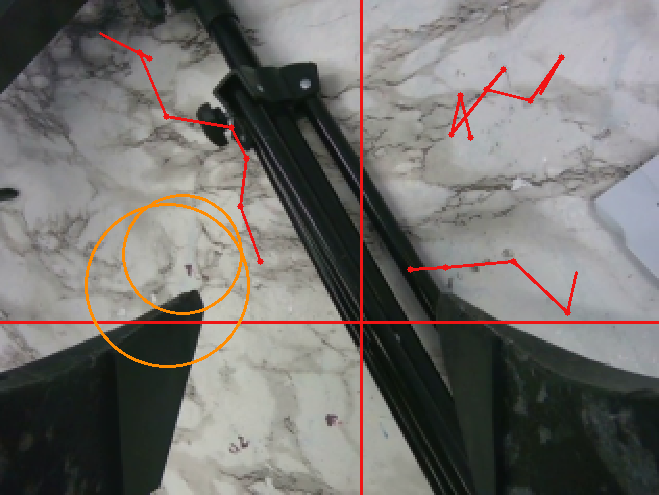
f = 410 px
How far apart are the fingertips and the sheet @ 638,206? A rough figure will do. 16 centimetres
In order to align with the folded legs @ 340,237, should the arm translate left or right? right
